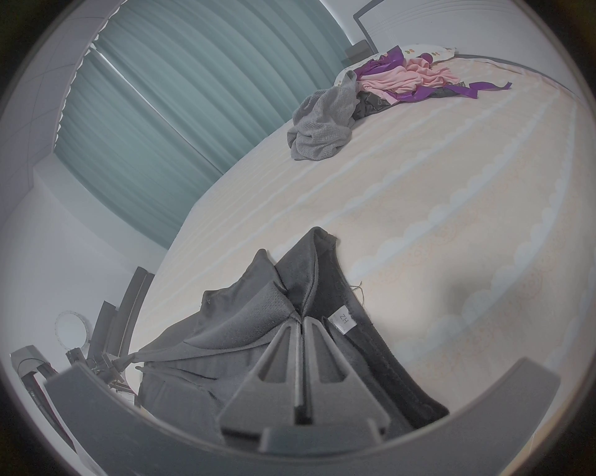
<question>Is pixel (219, 230) or pixel (401, 275) the nearer one? Format: JSON</question>
<answer>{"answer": "pixel (401, 275)"}</answer>
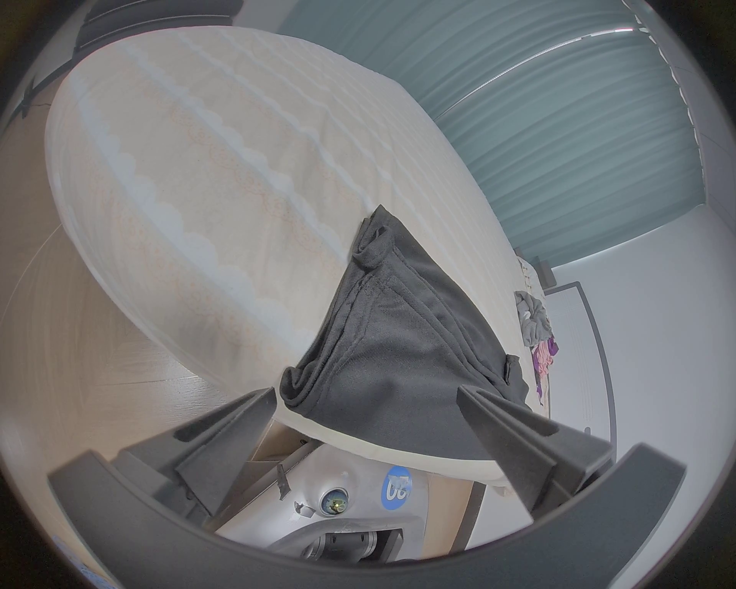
<question>Is pixel (237, 321) or pixel (276, 252) the nearer one? Format: JSON</question>
<answer>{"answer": "pixel (237, 321)"}</answer>
